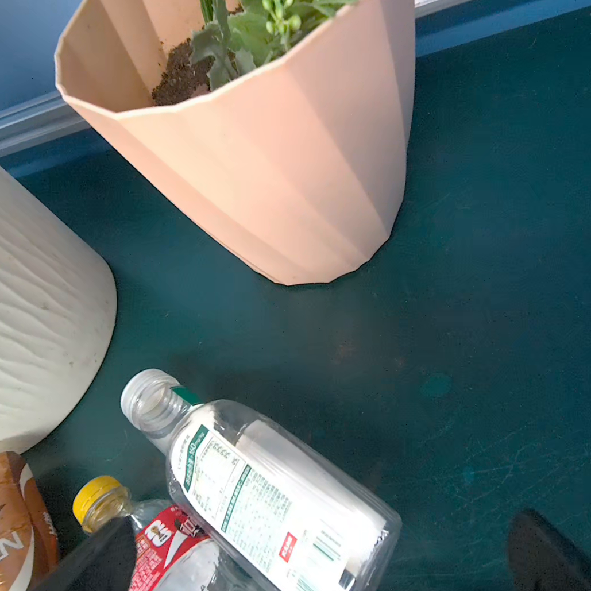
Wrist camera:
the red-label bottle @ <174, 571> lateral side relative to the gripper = Left.
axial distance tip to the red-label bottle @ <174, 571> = 6.5 cm.
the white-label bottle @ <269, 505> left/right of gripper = Left.
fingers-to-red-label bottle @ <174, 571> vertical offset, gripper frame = Down 12.0 cm.
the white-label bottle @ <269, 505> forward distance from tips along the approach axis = 7.4 cm.
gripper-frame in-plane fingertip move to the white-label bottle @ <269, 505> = Left 1.9 cm; down 8.3 cm.
